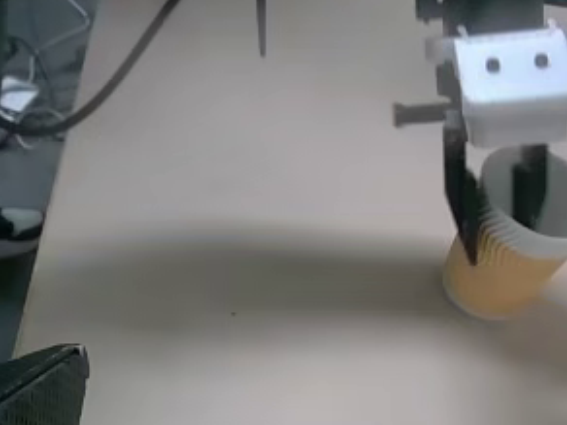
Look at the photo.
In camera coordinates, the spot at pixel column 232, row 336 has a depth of 42 centimeters.
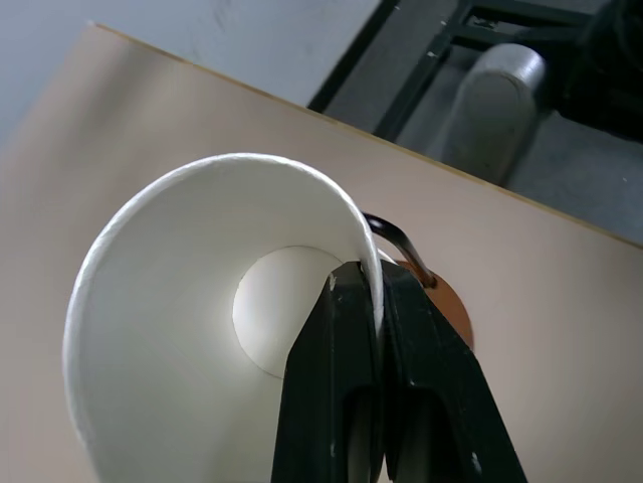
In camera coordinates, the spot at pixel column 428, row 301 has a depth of 7 centimeters.
